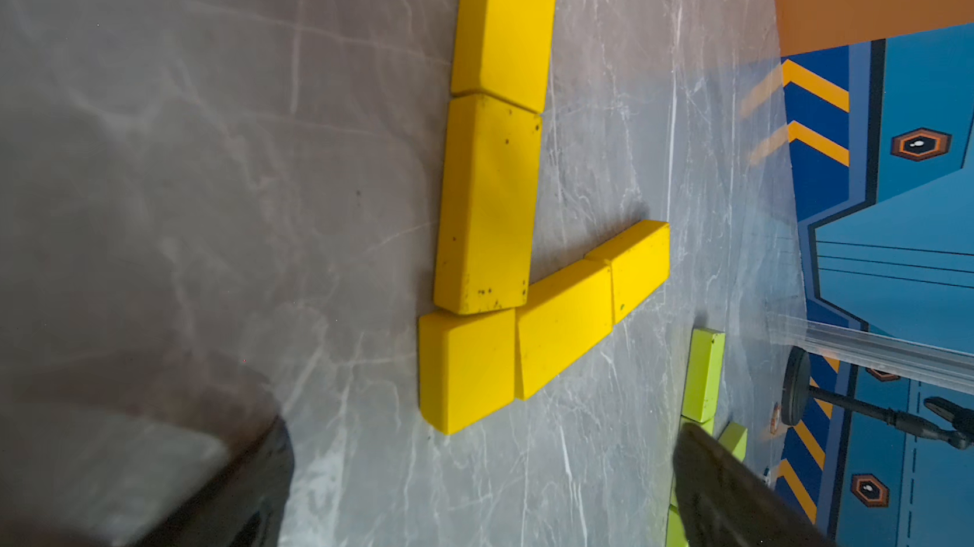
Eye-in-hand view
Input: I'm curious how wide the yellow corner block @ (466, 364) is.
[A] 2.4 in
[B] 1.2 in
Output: [B] 1.2 in
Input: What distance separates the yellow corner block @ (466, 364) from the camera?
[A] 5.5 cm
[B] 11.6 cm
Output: [B] 11.6 cm
